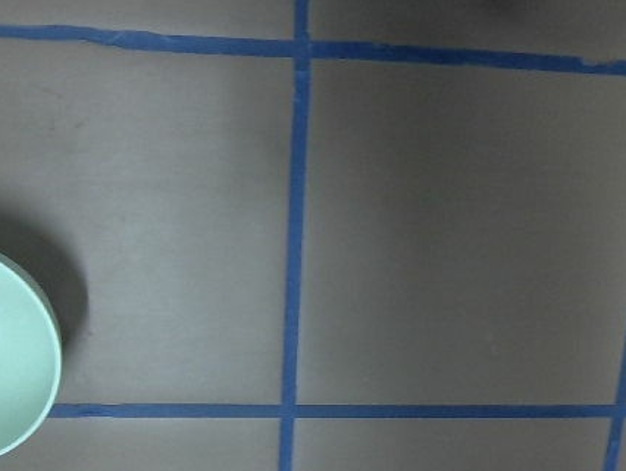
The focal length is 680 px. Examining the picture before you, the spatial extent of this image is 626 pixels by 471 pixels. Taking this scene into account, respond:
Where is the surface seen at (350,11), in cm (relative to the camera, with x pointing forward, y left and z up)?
(41.3, -2.2, 13.4)

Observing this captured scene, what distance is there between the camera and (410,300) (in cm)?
45.8

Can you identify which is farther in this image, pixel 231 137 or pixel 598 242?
pixel 598 242

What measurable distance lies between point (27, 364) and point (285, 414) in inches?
6.72

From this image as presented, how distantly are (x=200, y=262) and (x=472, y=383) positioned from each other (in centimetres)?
20.7

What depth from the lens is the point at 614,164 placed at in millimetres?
454

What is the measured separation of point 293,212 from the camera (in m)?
0.435

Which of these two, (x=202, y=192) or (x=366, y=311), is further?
(x=366, y=311)

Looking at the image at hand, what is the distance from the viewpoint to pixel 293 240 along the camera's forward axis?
17.28 inches

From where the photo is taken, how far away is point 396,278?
17.83 inches

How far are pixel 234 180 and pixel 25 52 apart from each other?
0.140 metres

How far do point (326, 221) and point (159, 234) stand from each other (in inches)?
4.19

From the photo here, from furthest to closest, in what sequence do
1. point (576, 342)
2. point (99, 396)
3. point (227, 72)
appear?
point (576, 342) → point (99, 396) → point (227, 72)

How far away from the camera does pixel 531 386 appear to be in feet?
1.584

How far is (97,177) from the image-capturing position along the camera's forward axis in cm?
41.6

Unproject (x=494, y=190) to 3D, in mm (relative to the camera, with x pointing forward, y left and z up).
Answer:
(448, -118, 29)

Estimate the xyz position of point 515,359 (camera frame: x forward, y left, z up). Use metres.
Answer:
(0.477, -0.142, -0.087)

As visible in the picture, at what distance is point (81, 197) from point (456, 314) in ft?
0.839

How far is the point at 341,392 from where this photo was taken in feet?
1.529

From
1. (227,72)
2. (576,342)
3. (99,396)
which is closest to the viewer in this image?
(227,72)

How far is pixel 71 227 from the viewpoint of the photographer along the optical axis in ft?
1.379

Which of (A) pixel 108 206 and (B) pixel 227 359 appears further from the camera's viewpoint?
(B) pixel 227 359

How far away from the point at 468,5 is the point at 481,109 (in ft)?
0.207
